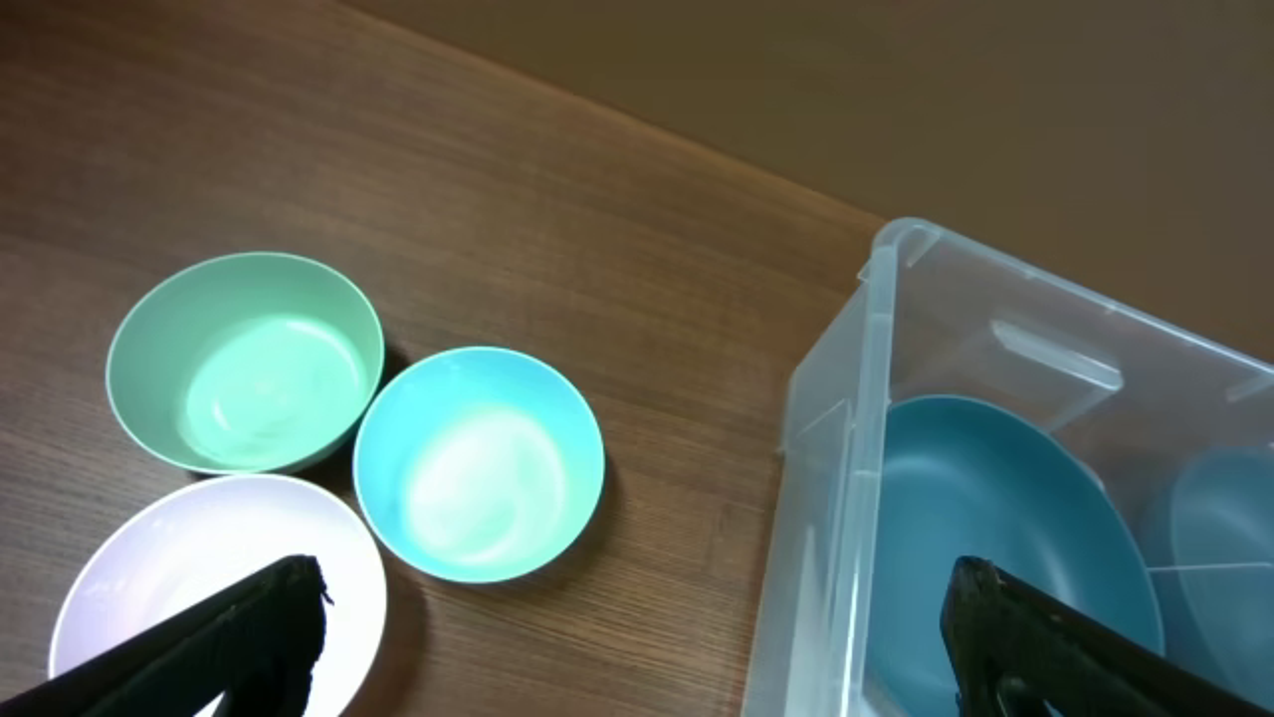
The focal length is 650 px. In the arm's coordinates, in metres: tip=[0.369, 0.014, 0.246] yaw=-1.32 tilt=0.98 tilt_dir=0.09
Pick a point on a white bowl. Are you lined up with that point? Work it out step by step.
White bowl: at (235, 520)
Spot straight below the gripper: (508, 675)
Offset right in the picture ≈ -0.133 m
Offset up in the picture ≈ 0.060 m
Picture right, in the arm's axes = (cos(yaw), sin(yaw)) = (cos(-1.32), sin(-1.32)) = (0.248, -0.969)
Picture up, in the arm's axes = (-sin(yaw), cos(yaw)) = (0.969, 0.248)
Move = offset right × picture right + offset up × picture up = -0.133 × (0.248, -0.969) + 0.060 × (0.969, 0.248) = (0.025, 0.144) m
Target = tip + move = (0.369, 0.014) + (0.025, 0.144) = (0.394, 0.158) m
Length of the move = √(0.025² + 0.144²) = 0.146 m
Lined up (within 0.02 m)? 0.146 ≥ 0.02, so no
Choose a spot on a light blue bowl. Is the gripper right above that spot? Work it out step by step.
Light blue bowl: at (480, 457)
Spot straight below the gripper: (508, 675)
Offset right in the picture ≈ -0.027 m
Offset up in the picture ≈ 0.110 m
Picture right, in the arm's axes = (cos(yaw), sin(yaw)) = (cos(-1.32), sin(-1.32)) = (0.248, -0.969)
Picture up, in the arm's axes = (-sin(yaw), cos(yaw)) = (0.969, 0.248)
Move = offset right × picture right + offset up × picture up = -0.027 × (0.248, -0.969) + 0.110 × (0.969, 0.248) = (0.100, 0.053) m
Target = tip + move = (0.369, 0.014) + (0.100, 0.053) = (0.469, 0.067) m
Length of the move = √(0.100² + 0.053²) = 0.113 m
Lined up (within 0.02 m)? 0.113 ≥ 0.02, so no
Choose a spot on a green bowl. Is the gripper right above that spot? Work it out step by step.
Green bowl: at (245, 359)
Spot straight below the gripper: (508, 675)
Offset right in the picture ≈ -0.160 m
Offset up in the picture ≈ 0.153 m
Picture right, in the arm's axes = (cos(yaw), sin(yaw)) = (cos(-1.32), sin(-1.32)) = (0.248, -0.969)
Picture up, in the arm's axes = (-sin(yaw), cos(yaw)) = (0.969, 0.248)
Move = offset right × picture right + offset up × picture up = -0.160 × (0.248, -0.969) + 0.153 × (0.969, 0.248) = (0.109, 0.193) m
Target = tip + move = (0.369, 0.014) + (0.109, 0.193) = (0.478, 0.207) m
Length of the move = √(0.109² + 0.193²) = 0.222 m
Lined up (within 0.02 m)? 0.222 ≥ 0.02, so no
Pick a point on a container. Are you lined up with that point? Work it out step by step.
Container: at (962, 325)
Spot straight below the gripper: (508, 675)
Offset right in the picture ≈ 0.238 m
Offset up in the picture ≈ 0.187 m
Picture right, in the arm's axes = (cos(yaw), sin(yaw)) = (cos(-1.32), sin(-1.32)) = (0.248, -0.969)
Picture up, in the arm's axes = (-sin(yaw), cos(yaw)) = (0.969, 0.248)
Move = offset right × picture right + offset up × picture up = 0.238 × (0.248, -0.969) + 0.187 × (0.969, 0.248) = (0.240, -0.184) m
Target = tip + move = (0.369, 0.014) + (0.240, -0.184) = (0.609, -0.170) m
Length of the move = √(0.240² + (-0.184)²) = 0.302 m
Lined up (within 0.02 m)? 0.302 ≥ 0.02, so no
